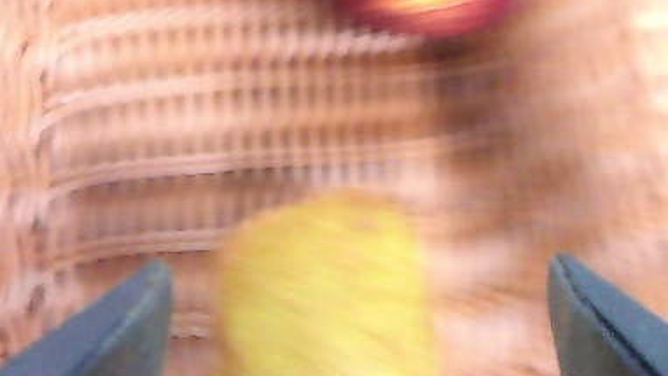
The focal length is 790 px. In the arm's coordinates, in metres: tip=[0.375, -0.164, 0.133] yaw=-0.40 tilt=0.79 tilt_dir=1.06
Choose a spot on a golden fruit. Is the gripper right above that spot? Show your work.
Golden fruit: at (324, 354)
Where the gripper would land: (344, 326)
Offset right in the image ≈ -0.004 m
Offset up in the image ≈ -0.006 m
Image right, in the arm's axes = (cos(yaw), sin(yaw)) = (cos(-0.40), sin(-0.40)) = (0.921, -0.389)
Image up, in the arm's axes = (-sin(yaw), cos(yaw)) = (0.389, 0.921)
Move = offset right × image right + offset up × image up = -0.004 × (0.921, -0.389) + (-0.006) × (0.389, 0.921) = (-0.006, -0.004) m
New position = tip + move = (0.375, -0.164) + (-0.006, -0.004) = (0.369, -0.168) m
Distance to move = √((-0.006)² + (-0.004)²) = 0.007 m
Lined up (within 0.02 m)? 0.007 < 0.02, so yes
